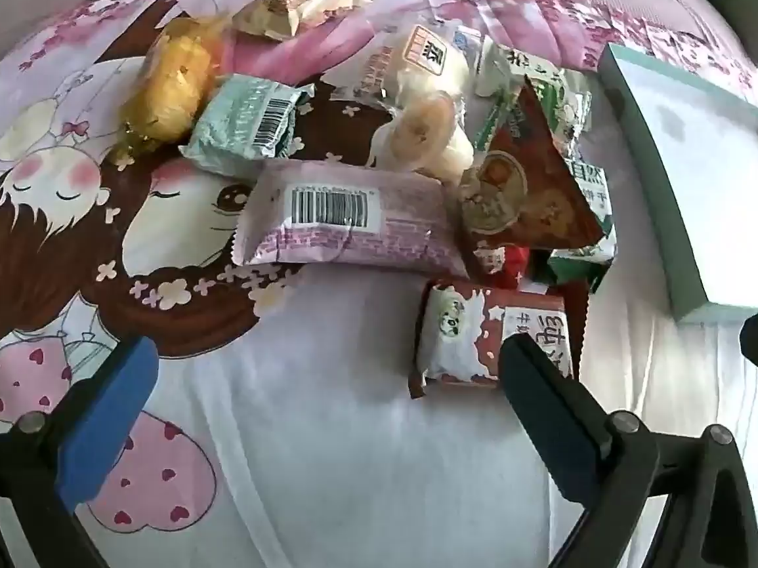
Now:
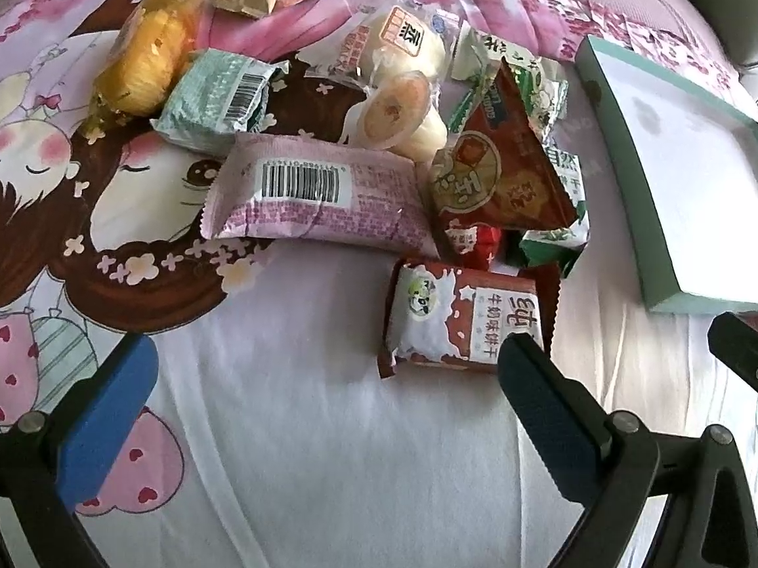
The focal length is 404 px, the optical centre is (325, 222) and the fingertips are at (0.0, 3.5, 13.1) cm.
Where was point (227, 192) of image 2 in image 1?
[257, 218]
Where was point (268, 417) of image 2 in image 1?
[298, 435]
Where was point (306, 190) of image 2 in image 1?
[335, 215]
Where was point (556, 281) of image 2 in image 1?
[585, 297]
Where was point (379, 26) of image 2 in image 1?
[402, 46]
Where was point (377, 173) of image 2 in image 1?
[405, 195]
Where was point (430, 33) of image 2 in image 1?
[452, 51]
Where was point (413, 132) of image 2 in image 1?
[439, 153]
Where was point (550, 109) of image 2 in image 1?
[575, 122]
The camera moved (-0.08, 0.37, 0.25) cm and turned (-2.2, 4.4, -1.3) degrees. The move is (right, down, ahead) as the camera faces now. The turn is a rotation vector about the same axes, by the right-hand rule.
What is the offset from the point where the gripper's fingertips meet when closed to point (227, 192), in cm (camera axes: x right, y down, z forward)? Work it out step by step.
Same point in image 1: (257, 218)
Lens distortion: small
Without the rotation = (257, 218) rotated by (2.2, -4.4, 1.3) degrees = (225, 200)
Shift in y = 200 − 192 = 8 px, too small to triangulate
Estimated depth ≈ 16.4 cm
Right of the camera = (x − centre x) × depth / focal length = (227 − 325) × 16.4 / 404 = -4.0 cm
Down from the camera = (y − centre y) × depth / focal length = (192 − 222) × 16.4 / 404 = -1.2 cm
From the fingertips = (right, down, depth) − fingertips = (-4.0, -1.2, 16.4) − (0.0, 3.5, 13.1) = (-4.0, -4.7, 3.3) cm
Between the fingers? no
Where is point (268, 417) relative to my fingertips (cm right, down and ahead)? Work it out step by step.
Same point in image 1: (298, 435)
Lens distortion: too large to triangulate
Estimated depth ≈ 15.0 cm
Right of the camera ≈ -2.3 cm
Down from the camera ≈ 8.0 cm
From the fingertips = (right, down, depth) − fingertips = (-2.3, 8.0, 15.0) − (0.0, 3.5, 13.1) = (-2.3, 4.5, 1.9) cm
Between the fingers? no
